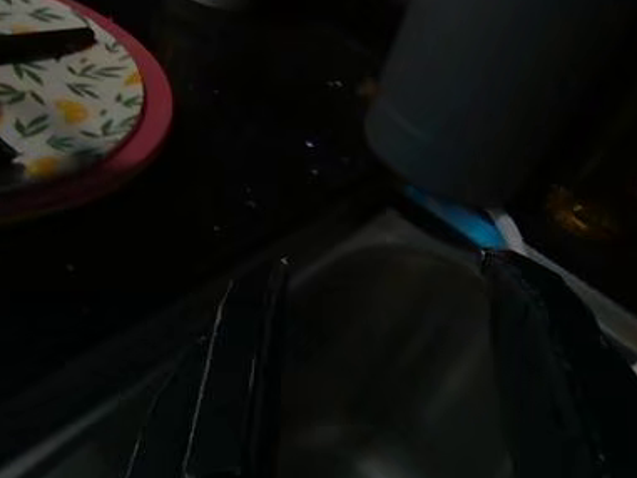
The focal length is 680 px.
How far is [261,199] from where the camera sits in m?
0.34

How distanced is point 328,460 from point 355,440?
0.071 feet

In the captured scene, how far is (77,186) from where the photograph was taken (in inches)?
10.33

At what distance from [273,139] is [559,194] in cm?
18.0

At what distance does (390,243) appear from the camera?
1.290 feet

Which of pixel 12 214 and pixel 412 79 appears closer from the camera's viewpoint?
pixel 12 214

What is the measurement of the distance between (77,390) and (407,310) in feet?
0.67

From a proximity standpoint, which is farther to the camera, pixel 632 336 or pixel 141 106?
pixel 632 336

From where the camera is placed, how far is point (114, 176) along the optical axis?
10.74 inches

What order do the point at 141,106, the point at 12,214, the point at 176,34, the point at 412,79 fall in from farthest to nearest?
1. the point at 176,34
2. the point at 412,79
3. the point at 141,106
4. the point at 12,214

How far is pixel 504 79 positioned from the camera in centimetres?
34.0

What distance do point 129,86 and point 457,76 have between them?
169mm

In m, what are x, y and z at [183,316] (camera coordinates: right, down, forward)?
(-0.055, 0.031, 0.280)

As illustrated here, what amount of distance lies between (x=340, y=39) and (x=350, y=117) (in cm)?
12.2

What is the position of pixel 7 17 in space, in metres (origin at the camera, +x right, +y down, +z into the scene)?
(-0.165, -0.118, 0.350)

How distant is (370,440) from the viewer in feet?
1.51

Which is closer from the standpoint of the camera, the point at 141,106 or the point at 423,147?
the point at 141,106

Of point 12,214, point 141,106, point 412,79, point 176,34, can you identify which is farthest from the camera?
point 176,34

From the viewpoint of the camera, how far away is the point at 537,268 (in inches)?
3.87

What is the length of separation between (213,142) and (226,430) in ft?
0.98

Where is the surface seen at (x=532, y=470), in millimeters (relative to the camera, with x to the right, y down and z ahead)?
(26, 28, 83)

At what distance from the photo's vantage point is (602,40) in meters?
0.33

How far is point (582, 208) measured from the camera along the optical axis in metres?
0.41
